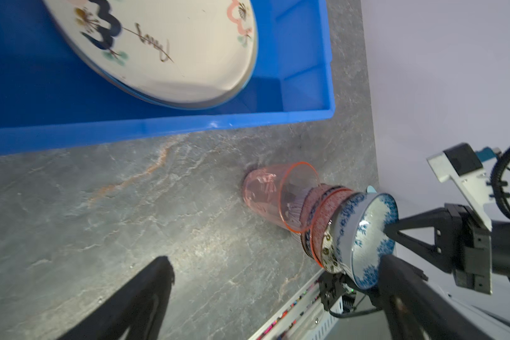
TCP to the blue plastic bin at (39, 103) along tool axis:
5 inches
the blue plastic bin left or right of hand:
left
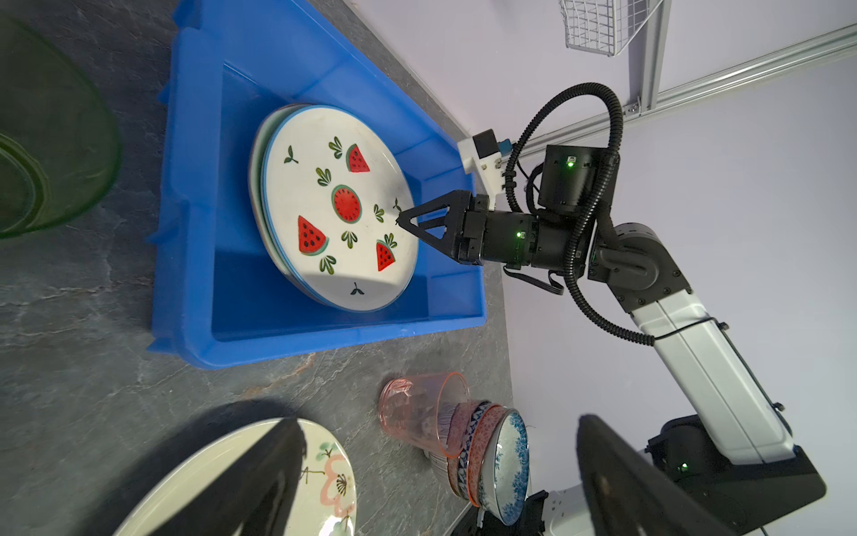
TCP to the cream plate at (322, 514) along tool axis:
4 inches
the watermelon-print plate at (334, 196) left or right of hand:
left
